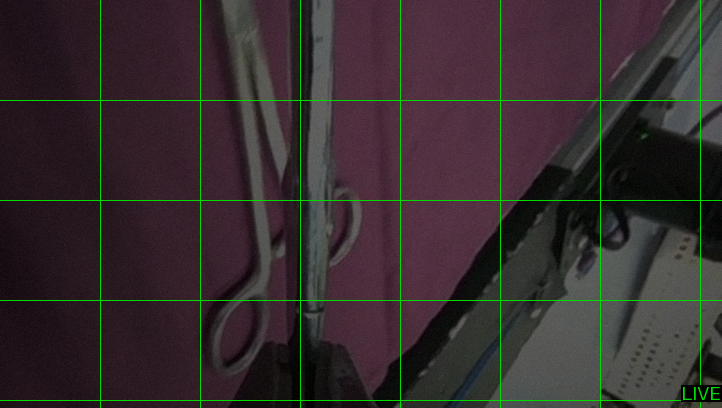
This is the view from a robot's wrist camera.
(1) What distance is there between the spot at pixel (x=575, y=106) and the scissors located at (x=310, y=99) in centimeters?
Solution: ~34.5 cm
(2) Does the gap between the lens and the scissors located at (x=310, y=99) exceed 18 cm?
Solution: no
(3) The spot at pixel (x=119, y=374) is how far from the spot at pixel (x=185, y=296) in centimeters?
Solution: ~2.5 cm
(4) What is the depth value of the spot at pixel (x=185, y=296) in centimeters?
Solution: ~18.9 cm
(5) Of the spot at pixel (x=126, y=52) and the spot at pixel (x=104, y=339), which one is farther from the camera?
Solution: the spot at pixel (x=104, y=339)
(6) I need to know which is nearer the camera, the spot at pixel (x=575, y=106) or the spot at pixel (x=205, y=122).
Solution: the spot at pixel (x=205, y=122)
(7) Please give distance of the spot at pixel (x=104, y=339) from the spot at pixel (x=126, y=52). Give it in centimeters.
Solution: ~6.4 cm
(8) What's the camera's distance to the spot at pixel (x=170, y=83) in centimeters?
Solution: ~16.0 cm
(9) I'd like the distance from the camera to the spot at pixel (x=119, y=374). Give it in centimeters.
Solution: ~17.7 cm
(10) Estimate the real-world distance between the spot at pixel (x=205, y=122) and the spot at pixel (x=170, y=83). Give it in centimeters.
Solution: ~1.6 cm
